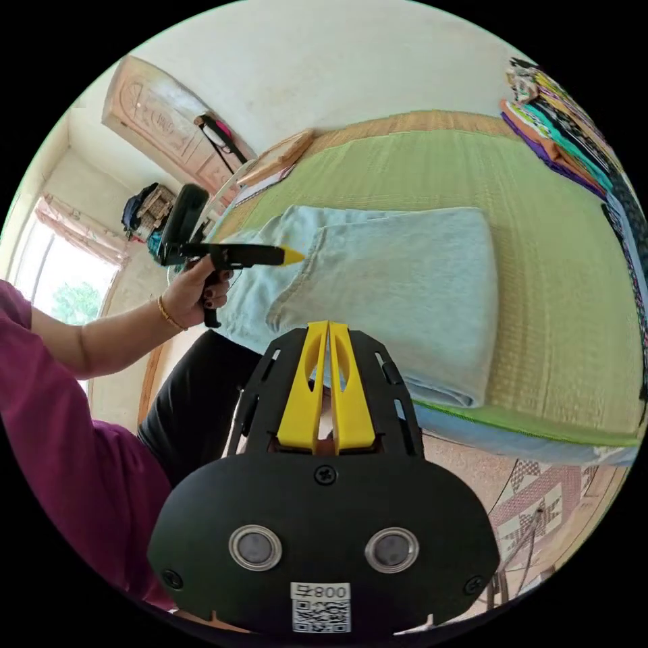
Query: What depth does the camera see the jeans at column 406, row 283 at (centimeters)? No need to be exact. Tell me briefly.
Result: Around 22 cm.
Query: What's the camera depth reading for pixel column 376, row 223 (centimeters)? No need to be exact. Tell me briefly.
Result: About 29 cm from the camera.
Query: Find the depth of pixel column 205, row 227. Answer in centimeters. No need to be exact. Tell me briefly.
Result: Somewhere near 180 cm.
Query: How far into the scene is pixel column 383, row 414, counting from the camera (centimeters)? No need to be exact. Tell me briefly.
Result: It's 7 cm away.
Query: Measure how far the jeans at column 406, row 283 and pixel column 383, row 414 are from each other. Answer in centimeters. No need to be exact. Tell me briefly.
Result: Just about 20 cm.
